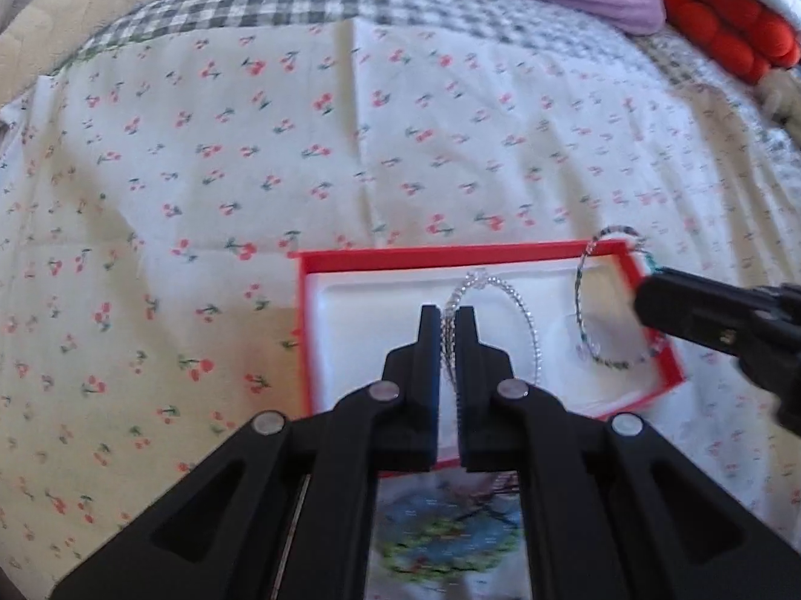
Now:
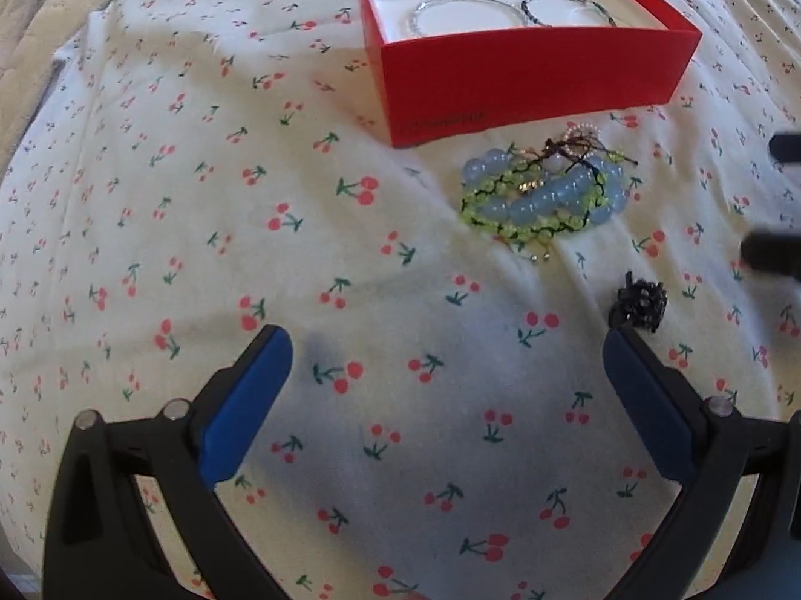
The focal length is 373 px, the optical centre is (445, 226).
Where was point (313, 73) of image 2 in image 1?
[242, 351]
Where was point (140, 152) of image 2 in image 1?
[70, 363]
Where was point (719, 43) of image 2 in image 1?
hidden
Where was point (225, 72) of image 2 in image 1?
[149, 316]
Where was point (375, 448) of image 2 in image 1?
out of view
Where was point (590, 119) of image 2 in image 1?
hidden
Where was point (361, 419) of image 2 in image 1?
out of view
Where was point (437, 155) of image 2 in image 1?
hidden
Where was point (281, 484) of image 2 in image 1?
out of view
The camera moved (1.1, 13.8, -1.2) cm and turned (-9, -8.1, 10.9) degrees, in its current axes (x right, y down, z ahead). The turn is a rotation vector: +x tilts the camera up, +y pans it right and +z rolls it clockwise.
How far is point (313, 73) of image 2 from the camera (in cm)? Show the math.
Match in image 1: (242, 351)
Lens distortion: too large to triangulate
Depth ≈ 18.9 cm
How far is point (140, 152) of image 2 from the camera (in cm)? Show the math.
Match in image 1: (70, 363)
Lens distortion: too large to triangulate
Depth ≈ 16.8 cm
